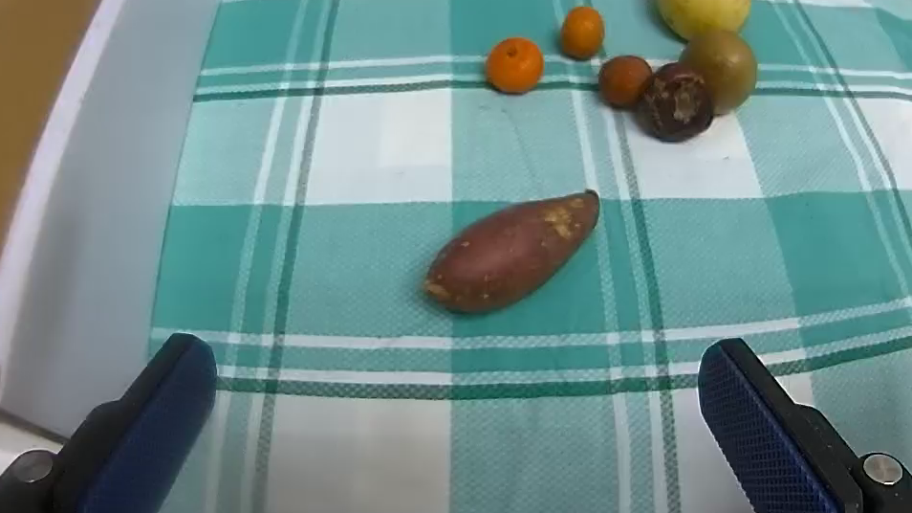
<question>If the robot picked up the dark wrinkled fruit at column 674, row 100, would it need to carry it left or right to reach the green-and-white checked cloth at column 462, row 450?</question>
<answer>Left</answer>
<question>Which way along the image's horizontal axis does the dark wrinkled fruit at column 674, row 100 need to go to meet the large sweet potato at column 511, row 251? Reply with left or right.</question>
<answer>Left</answer>
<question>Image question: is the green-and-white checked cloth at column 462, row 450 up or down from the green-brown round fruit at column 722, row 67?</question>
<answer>Down</answer>
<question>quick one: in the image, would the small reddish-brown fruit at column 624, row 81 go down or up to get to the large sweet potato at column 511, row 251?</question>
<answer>Down</answer>
